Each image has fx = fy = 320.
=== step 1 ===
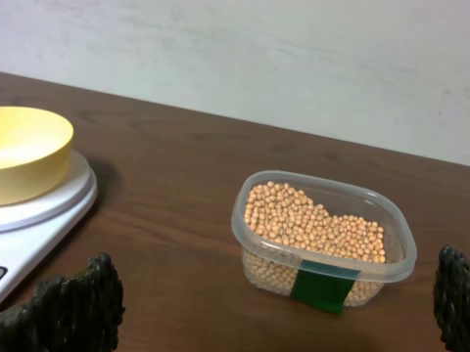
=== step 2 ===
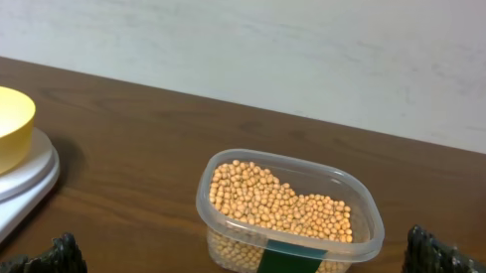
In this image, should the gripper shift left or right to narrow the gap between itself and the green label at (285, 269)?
right
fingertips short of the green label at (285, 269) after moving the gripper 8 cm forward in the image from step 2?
Yes.
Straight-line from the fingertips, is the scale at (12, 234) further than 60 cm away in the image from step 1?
No.
